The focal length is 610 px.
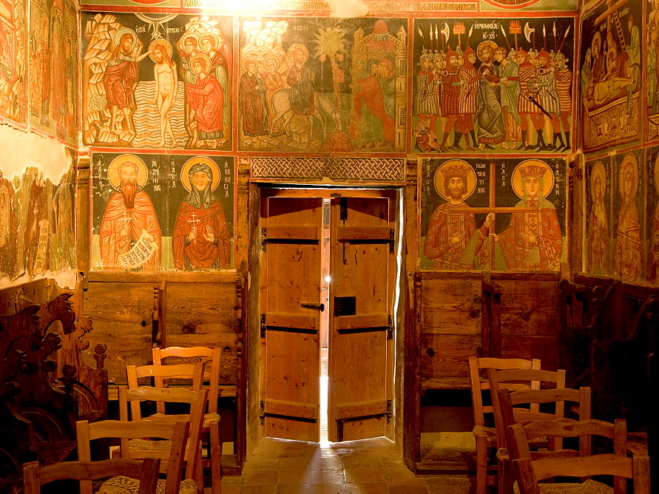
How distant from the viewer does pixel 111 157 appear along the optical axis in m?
5.16

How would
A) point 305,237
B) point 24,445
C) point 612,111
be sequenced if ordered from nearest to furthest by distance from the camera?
point 24,445
point 612,111
point 305,237

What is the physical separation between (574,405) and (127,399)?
10.6 feet

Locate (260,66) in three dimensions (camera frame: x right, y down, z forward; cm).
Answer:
(-59, -154, 520)

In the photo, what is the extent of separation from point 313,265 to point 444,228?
1.24 m

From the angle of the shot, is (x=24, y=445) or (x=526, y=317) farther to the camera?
(x=526, y=317)

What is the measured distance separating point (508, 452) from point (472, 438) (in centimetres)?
260

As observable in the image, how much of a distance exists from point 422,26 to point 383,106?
2.49ft

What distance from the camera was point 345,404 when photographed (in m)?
5.57

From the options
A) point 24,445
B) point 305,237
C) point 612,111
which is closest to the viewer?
point 24,445

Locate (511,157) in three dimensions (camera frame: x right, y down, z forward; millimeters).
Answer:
(1583, -776, 5278)

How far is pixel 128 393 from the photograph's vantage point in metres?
3.60

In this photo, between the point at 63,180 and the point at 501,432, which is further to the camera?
the point at 63,180

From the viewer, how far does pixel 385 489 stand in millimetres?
4675

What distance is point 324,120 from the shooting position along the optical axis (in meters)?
5.27

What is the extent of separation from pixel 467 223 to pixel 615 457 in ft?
10.0

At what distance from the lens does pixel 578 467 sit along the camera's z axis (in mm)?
2381

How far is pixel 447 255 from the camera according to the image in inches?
209

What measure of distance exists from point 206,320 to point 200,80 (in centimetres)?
205

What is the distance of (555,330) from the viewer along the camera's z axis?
526 centimetres

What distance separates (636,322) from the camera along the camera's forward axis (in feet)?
13.3

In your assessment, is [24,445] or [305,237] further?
[305,237]

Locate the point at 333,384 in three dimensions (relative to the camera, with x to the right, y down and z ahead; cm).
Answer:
(4, 125, 554)
